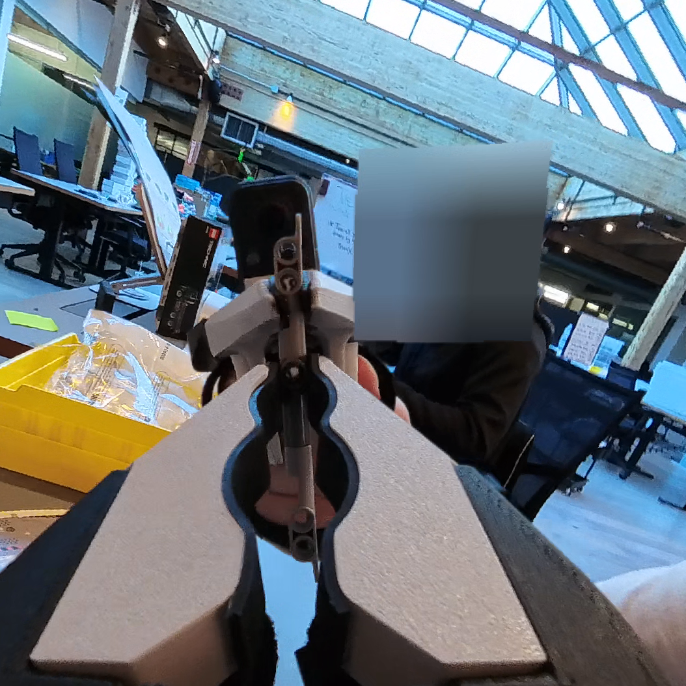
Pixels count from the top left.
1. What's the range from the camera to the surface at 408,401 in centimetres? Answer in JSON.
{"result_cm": 118}
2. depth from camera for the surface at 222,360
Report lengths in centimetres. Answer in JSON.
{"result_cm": 21}
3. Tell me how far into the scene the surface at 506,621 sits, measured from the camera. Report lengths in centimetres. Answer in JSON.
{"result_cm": 7}
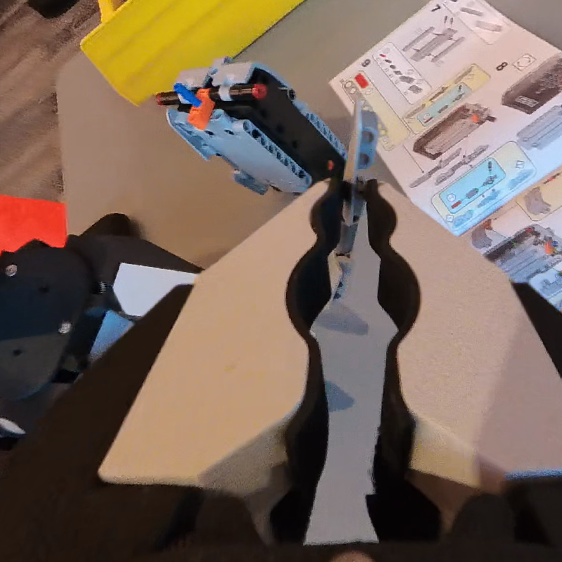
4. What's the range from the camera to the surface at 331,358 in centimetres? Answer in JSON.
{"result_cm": 31}
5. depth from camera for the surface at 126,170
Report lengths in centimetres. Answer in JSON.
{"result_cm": 50}
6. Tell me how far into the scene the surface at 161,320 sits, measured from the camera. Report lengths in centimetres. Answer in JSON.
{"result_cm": 9}
